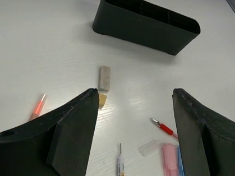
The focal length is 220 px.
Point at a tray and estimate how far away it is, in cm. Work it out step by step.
Location: (147, 28)
Endpoints: (97, 8), (192, 39)
Size in pixels = sqrt((192 - 97)^2 + (39 - 8)^2) = 100 px
Real size ≈ 22.7 cm
Depth = focal length * real size / size in pixels = 220 * 22.7 / 100 = 49.9 cm
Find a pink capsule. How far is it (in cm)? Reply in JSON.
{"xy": [169, 174], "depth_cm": 40.5}
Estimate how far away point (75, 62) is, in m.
0.45
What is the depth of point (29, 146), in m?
0.06
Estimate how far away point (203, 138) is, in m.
0.08
